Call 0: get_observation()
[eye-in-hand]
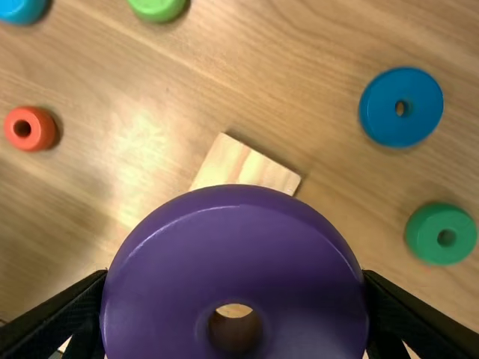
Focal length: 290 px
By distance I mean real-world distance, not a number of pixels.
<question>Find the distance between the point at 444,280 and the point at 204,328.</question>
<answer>0.300m</answer>
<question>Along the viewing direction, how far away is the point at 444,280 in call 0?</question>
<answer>0.282m</answer>
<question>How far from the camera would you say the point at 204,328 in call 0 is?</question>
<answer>0.080m</answer>
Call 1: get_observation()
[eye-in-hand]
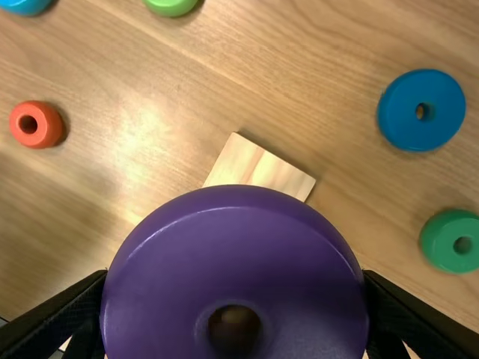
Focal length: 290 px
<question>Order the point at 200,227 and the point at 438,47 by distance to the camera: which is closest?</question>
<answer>the point at 200,227</answer>
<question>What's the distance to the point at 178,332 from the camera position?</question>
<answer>0.079m</answer>
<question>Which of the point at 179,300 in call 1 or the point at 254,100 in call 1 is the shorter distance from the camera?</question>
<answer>the point at 179,300 in call 1</answer>
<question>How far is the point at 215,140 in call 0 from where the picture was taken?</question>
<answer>0.276m</answer>
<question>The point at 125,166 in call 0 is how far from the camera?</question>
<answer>0.286m</answer>
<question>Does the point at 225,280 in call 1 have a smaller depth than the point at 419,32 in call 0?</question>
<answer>yes</answer>
